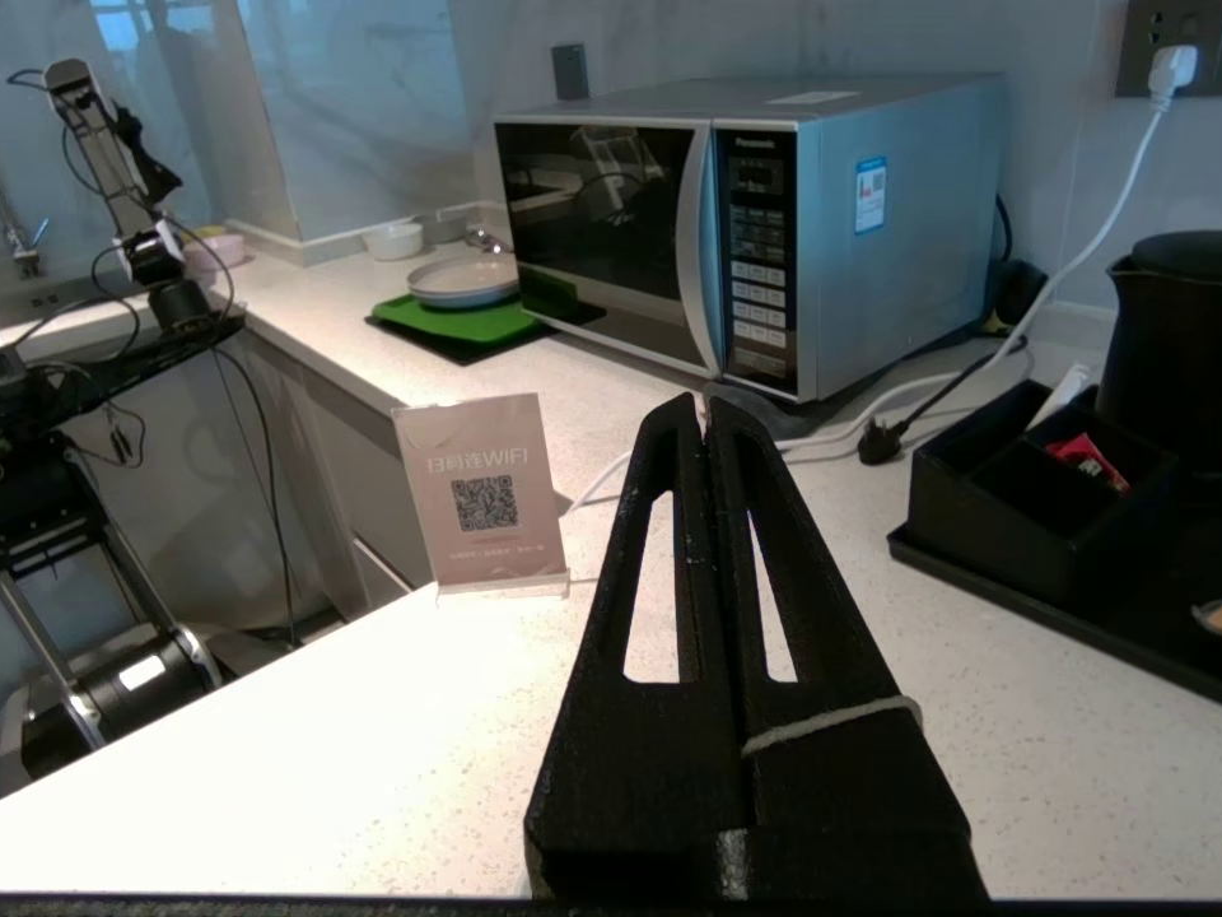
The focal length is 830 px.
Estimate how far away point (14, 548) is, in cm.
117.2
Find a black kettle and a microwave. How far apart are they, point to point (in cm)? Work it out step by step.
Black kettle: pixel (1220, 291), depth ≈ 55.5 cm
Microwave: pixel (756, 214), depth ≈ 73.9 cm
Gap across the image ≈ 30.6 cm
Depth gap = 73.9 − 55.5 = 18.4 cm
Total distance = √(gap across the image² + depth gap²) = √(30.6² + 18.4²) = 35.7 cm
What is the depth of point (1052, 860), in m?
0.405
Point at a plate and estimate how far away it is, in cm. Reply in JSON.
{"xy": [467, 282], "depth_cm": 119.3}
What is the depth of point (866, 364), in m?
0.836
